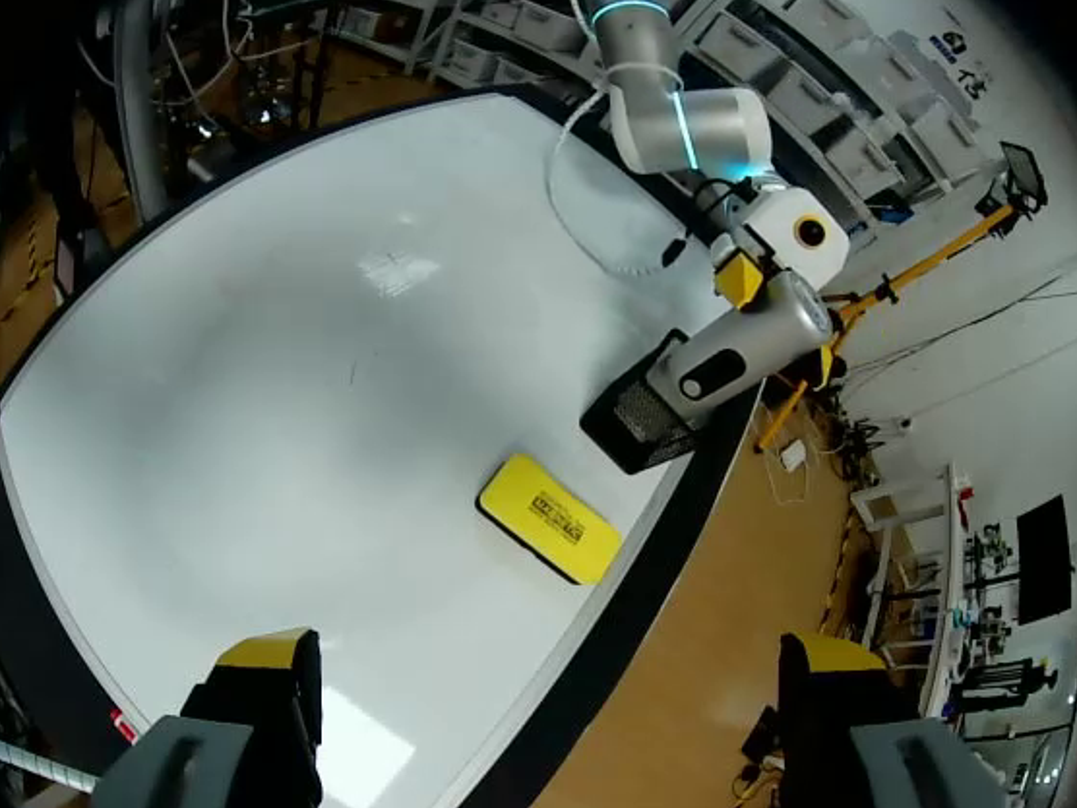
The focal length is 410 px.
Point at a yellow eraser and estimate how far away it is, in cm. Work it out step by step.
Pixel: (522, 500)
Edge pixels: (494, 475), (606, 567)
Size in pixels = sqrt((606 - 494)^2 + (567 - 475)^2) = 145 px
True size ≈ 11.0 cm
Depth = focal length * true size / size in pixels = 410 * 11.0 / 145 = 31.1 cm
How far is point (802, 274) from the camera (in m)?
0.25
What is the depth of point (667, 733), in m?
1.15
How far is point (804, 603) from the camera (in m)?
1.59
